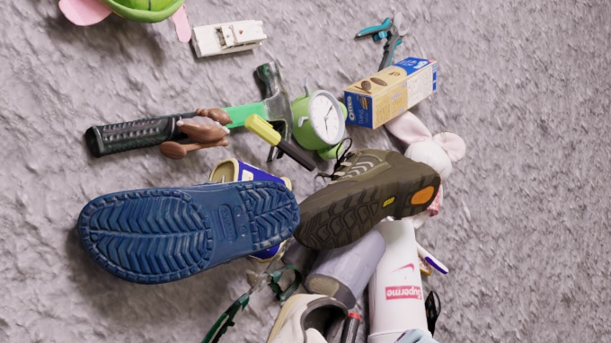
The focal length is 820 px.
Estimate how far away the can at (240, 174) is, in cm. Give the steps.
Endpoints: (228, 158), (281, 252)
Physical span ≈ 13.7 cm
Span in the image = √((281 − 228)² + (252 − 158)²) = 108 px
Depth = focal length × physical span / span in the image = 820 × 13.7 / 108 = 104.0 cm
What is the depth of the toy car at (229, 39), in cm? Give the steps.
Endpoints: (192, 44), (265, 33)
Physical span ≈ 9.6 cm
Span in the image = √((265 − 192)² + (44 − 33)²) = 74 px
Depth = focal length × physical span / span in the image = 820 × 9.6 / 74 = 106.4 cm
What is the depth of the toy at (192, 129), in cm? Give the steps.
Endpoints: (162, 142), (228, 123)
Physical span ≈ 8.1 cm
Span in the image = √((228 − 162)² + (142 − 123)²) = 69 px
Depth = focal length × physical span / span in the image = 820 × 8.1 / 69 = 96.3 cm
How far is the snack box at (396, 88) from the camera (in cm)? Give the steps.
Endpoints: (347, 114), (437, 69)
Physical span ≈ 15.9 cm
Span in the image = √((437 − 347)² + (114 − 69)²) = 101 px
Depth = focal length × physical span / span in the image = 820 × 15.9 / 101 = 129.1 cm
